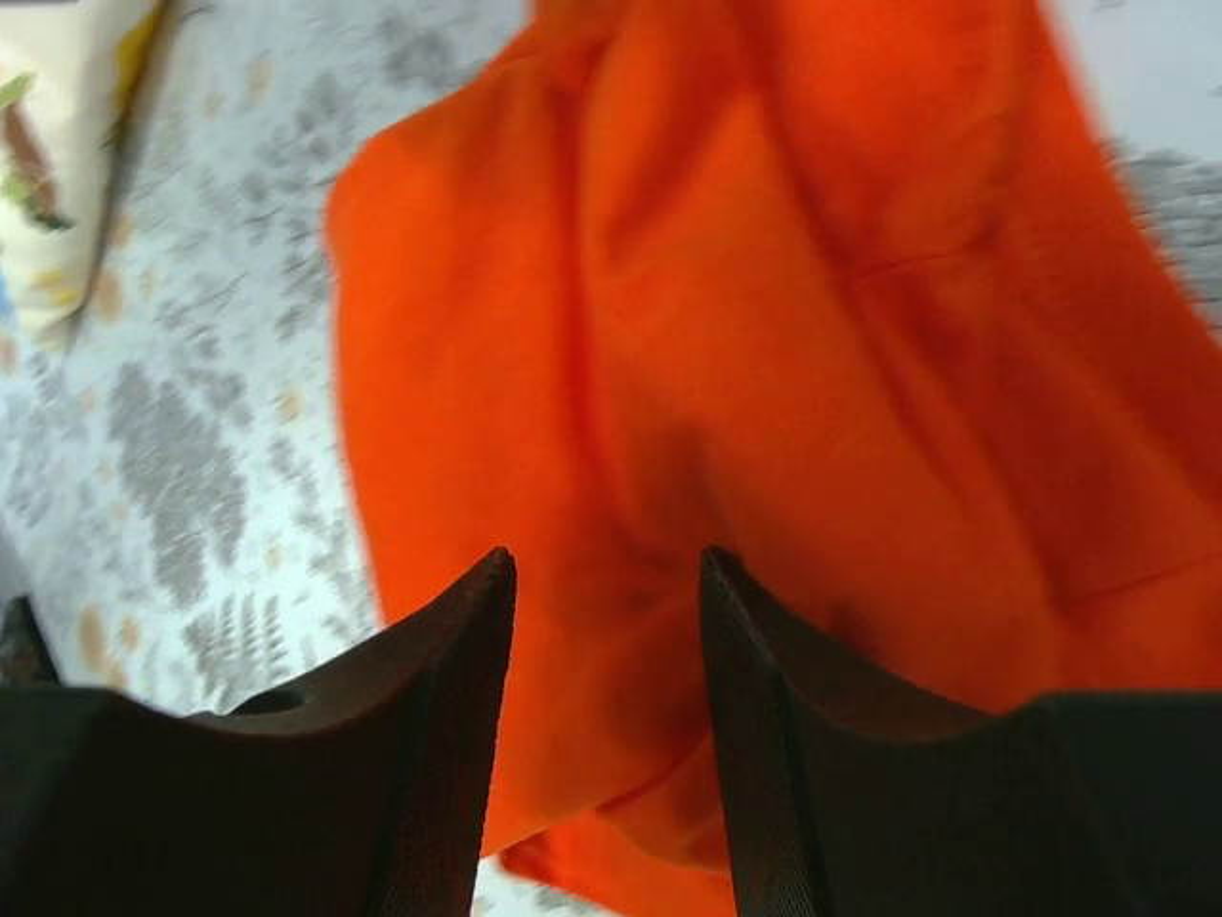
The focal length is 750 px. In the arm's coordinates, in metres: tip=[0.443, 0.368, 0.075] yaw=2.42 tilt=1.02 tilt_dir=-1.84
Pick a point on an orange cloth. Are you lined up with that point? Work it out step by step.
Orange cloth: pixel (787, 281)
Where the gripper would land, going straight down: (657, 554)
Gap right in the image: about 0.029 m
Gap up in the image: about 0.056 m
Image right, in the arm's axes = (cos(yaw), sin(yaw)) = (cos(2.42), sin(2.42)) = (-0.751, 0.661)
Image up, in the arm's axes = (-sin(yaw), cos(yaw)) = (-0.661, -0.751)
Move = gap right * image right + gap up * image up = 0.029 * (-0.751, 0.661) + 0.056 * (-0.661, -0.751) = (-0.059, -0.023) m
Goal = tip + move = (0.443, 0.368) + (-0.059, -0.023) = (0.384, 0.345) m
Length of the move = sqrt((-0.059)^2 + (-0.023)^2) = 0.063 m
Lined up (within 0.02 m)? 0.063 >= 0.02, so no
